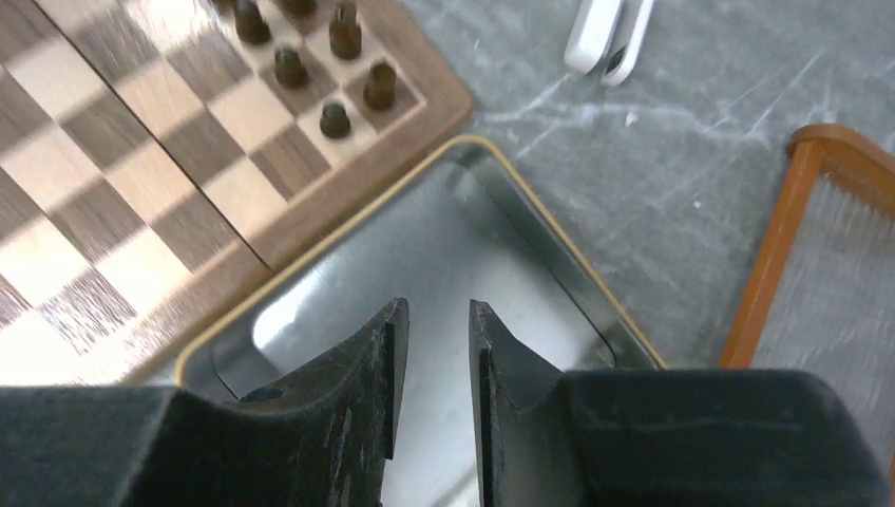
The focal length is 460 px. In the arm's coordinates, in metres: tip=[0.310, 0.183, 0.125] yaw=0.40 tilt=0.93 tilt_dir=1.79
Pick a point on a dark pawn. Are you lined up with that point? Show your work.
Dark pawn: pixel (334, 118)
Where the gripper would land if lowered straight down: (399, 290)
Gap right in the picture ≈ -0.036 m
Gap up in the picture ≈ 0.084 m
Picture right, in the arm's axes = (cos(yaw), sin(yaw)) = (cos(0.40), sin(0.40)) = (0.921, 0.389)
Picture up, in the arm's axes = (-sin(yaw), cos(yaw)) = (-0.389, 0.921)
Move = gap right · picture right + gap up · picture up = -0.036 · (0.921, 0.389) + 0.084 · (-0.389, 0.921) = (-0.066, 0.063) m
Goal = tip + move = (0.310, 0.183) + (-0.066, 0.063) = (0.244, 0.246) m
Length of the move = √((-0.066)² + 0.063²) = 0.091 m
Lined up (within 0.02 m)? 0.091 ≥ 0.02, so no
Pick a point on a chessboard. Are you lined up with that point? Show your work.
Chessboard: pixel (178, 179)
Where the gripper would land if lowered straight down: (399, 290)
Gap right in the picture ≈ -0.109 m
Gap up in the picture ≈ 0.057 m
Picture right, in the arm's axes = (cos(yaw), sin(yaw)) = (cos(0.40), sin(0.40)) = (0.921, 0.389)
Picture up, in the arm's axes = (-sin(yaw), cos(yaw)) = (-0.389, 0.921)
Move = gap right · picture right + gap up · picture up = -0.109 · (0.921, 0.389) + 0.057 · (-0.389, 0.921) = (-0.123, 0.010) m
Goal = tip + move = (0.310, 0.183) + (-0.123, 0.010) = (0.187, 0.193) m
Length of the move = √((-0.123)² + 0.010²) = 0.123 m
Lined up (within 0.02 m)? 0.123 ≥ 0.02, so no
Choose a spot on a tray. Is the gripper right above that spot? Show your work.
Tray: pixel (458, 240)
Where the gripper would land if lowered straight down: (399, 290)
Gap right in the picture ≈ 0.035 m
Gap up in the picture ≈ 0.030 m
Picture right, in the arm's axes = (cos(yaw), sin(yaw)) = (cos(0.40), sin(0.40)) = (0.921, 0.389)
Picture up, in the arm's axes = (-sin(yaw), cos(yaw)) = (-0.389, 0.921)
Move = gap right · picture right + gap up · picture up = 0.035 · (0.921, 0.389) + 0.030 · (-0.389, 0.921) = (0.021, 0.041) m
Goal = tip + move = (0.310, 0.183) + (0.021, 0.041) = (0.331, 0.224) m
Length of the move = √(0.021² + 0.041²) = 0.046 m
Lined up (within 0.02 m)? 0.046 ≥ 0.02, so no
